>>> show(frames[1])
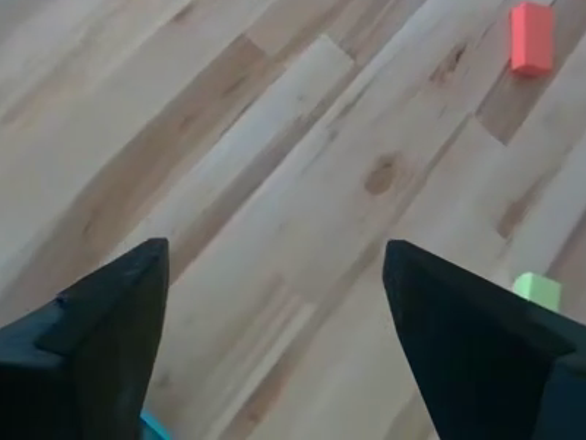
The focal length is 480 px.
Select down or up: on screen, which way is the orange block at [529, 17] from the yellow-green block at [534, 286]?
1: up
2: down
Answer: 1: up
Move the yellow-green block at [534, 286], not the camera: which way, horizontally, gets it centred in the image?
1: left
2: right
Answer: 1: left
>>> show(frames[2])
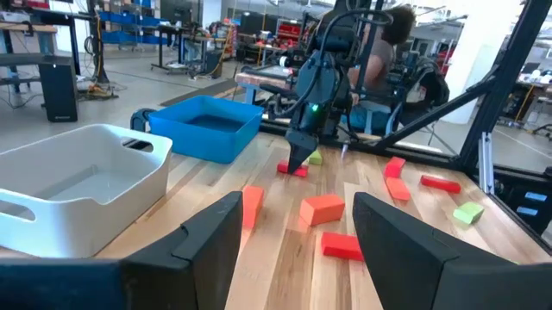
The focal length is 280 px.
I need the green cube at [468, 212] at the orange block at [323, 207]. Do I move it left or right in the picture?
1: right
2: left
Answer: 2: left
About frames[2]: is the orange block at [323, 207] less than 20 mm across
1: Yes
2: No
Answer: 2: No
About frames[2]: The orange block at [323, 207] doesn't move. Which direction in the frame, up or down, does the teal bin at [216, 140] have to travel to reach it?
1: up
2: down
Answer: 2: down
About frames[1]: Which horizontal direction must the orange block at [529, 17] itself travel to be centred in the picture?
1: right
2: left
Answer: 2: left
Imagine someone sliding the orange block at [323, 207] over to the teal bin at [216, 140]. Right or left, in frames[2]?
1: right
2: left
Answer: 2: left
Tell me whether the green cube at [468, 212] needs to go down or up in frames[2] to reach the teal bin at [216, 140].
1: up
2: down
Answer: 1: up
